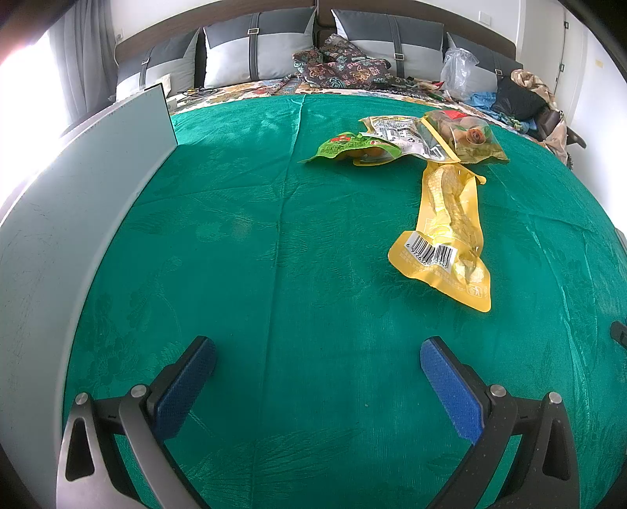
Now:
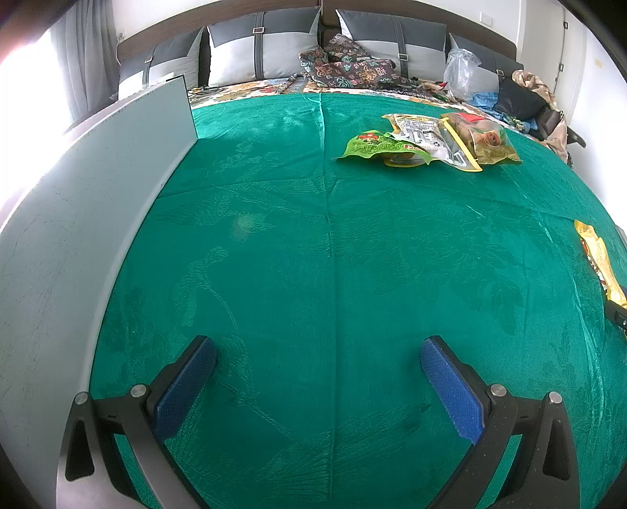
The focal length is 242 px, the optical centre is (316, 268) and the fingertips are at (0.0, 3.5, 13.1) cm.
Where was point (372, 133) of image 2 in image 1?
[345, 135]
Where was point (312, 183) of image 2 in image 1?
[271, 189]
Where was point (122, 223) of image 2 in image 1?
[96, 233]
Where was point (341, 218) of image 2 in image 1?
[293, 226]
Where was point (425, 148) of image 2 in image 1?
[397, 144]
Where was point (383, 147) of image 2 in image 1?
[349, 145]
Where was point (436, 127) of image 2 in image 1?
[413, 124]
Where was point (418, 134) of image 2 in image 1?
[392, 132]
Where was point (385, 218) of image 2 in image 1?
[340, 224]
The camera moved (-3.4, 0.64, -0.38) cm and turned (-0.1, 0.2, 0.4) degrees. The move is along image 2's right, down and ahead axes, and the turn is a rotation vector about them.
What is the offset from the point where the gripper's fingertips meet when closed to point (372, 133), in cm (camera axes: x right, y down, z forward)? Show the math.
Match in image 1: (345, 135)
Lens distortion: too large to triangulate
Depth by eye ≈ 21.1 cm
Right of the camera ≈ 5.6 cm
Down from the camera ≈ -13.5 cm
From the fingertips = (right, down, depth) - fingertips = (5.6, -13.5, 21.1) - (0.0, 3.5, 13.1) = (5.6, -17.0, 8.0) cm
Would closing now pinch that exact spot? no
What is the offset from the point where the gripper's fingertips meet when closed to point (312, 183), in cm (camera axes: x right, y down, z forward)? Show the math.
Match in image 1: (271, 189)
Lens distortion: small
Corrected for the turn = (271, 189) rotated by (0.1, -0.2, -0.4) degrees = (270, 189)
Parallax in x = 270 - 312 = -42 px
Pixels from centre = 270 - 316 = -46 px
Depth = (focal length × move right - pixels from centre × move ahead) / parallax = (242 × (-3.4) - (-46) × (-0.38)) / (-42) = (-822.8 - 17.48) / (-42) = -840.28 / (-42) = 20.0 cm
Right of the camera ≈ -0.4 cm
Down from the camera ≈ -7.4 cm
From the fingertips = (right, down, depth) - fingertips = (-0.4, -7.4, 20.0) - (0.0, 3.5, 13.1) = (-0.4, -10.9, 6.9) cm
Would closing now pinch that exact spot? no
